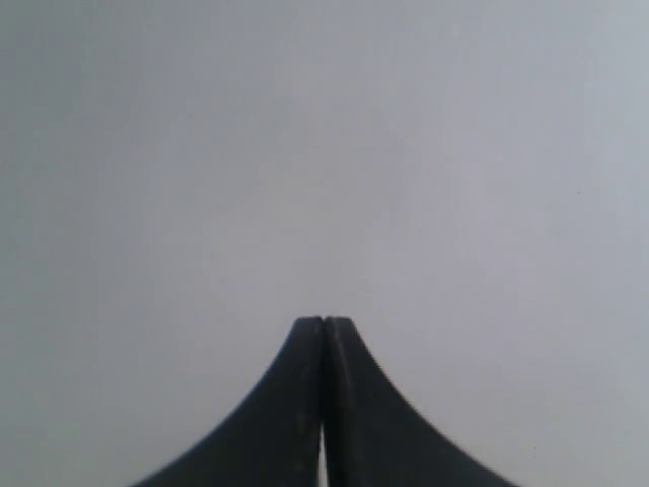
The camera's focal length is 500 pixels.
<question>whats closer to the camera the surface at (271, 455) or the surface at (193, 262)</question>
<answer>The surface at (271, 455)</answer>
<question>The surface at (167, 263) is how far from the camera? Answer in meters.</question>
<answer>0.568 metres</answer>
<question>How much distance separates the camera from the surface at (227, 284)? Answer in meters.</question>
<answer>0.575 metres</answer>
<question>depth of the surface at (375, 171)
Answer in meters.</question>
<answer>0.585 metres</answer>
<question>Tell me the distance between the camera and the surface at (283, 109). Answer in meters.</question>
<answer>0.573 metres</answer>
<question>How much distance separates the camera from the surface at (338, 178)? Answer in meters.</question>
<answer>0.581 metres</answer>
